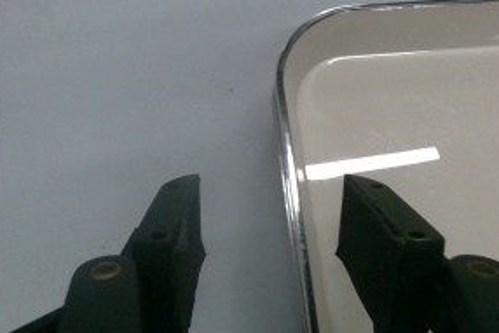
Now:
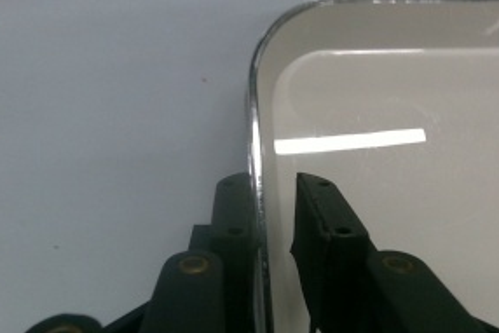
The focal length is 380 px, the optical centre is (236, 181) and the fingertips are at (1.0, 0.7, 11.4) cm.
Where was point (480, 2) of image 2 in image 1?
[483, 3]
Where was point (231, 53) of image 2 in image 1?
[253, 64]
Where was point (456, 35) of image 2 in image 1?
[464, 35]
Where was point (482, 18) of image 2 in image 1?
[486, 18]
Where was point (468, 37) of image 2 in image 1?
[474, 37]
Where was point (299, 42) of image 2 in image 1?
[317, 50]
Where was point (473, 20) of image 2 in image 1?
[479, 20]
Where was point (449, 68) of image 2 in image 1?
[460, 66]
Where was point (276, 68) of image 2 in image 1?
[298, 75]
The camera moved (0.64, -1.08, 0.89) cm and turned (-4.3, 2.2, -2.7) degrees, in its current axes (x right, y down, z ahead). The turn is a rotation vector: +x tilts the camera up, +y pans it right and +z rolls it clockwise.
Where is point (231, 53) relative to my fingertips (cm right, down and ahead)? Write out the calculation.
In image 1: (253, 64)
Lens distortion: small
Corrected for the turn = (253, 64) rotated by (4.3, -2.2, 2.7) degrees = (245, 33)
Parallax in y = 33 - 53 = -20 px
Pixels from centre = 33 - 181 = -148 px
Depth = (focal length * move down - pixels from centre * move ahead) / parallax = (380 * (-1.08) - (-148) * 0.89) / (-20) = (-410.4 - (-131.72)) / (-20) = -278.68 / (-20) = 13.9 cm
Right of the camera = (x - centre x) * depth / focal length = (231 - 236) * 13.9 / 380 = -0.2 cm
Down from the camera = (y - centre y) * depth / focal length = (53 - 181) * 13.9 / 380 = -4.7 cm
Offset = (right, down, depth) - fingertips = (-0.2, -4.7, 13.9) - (1.0, 0.7, 11.4) = (-1.2, -5.4, 2.5) cm
If I closed now, would that point be between the fingertips? no
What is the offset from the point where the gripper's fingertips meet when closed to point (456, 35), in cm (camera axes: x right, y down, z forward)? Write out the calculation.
In image 1: (464, 35)
Lens distortion: small
Corrected for the turn = (464, 35) rotated by (4.3, -2.2, 2.7) degrees = (459, 16)
Parallax in y = 16 - 35 = -19 px
Pixels from centre = 16 - 181 = -165 px
Depth = (focal length * move down - pixels from centre * move ahead) / parallax = (380 * (-1.08) - (-165) * 0.89) / (-19) = (-410.4 - (-146.85)) / (-19) = -263.55 / (-19) = 13.9 cm
Right of the camera = (x - centre x) * depth / focal length = (456 - 236) * 13.9 / 380 = 8.0 cm
Down from the camera = (y - centre y) * depth / focal length = (35 - 181) * 13.9 / 380 = -5.3 cm
Offset = (right, down, depth) - fingertips = (8.0, -5.3, 13.9) - (1.0, 0.7, 11.4) = (7.0, -6.0, 2.5) cm
If I closed now, would that point be between the fingertips? no
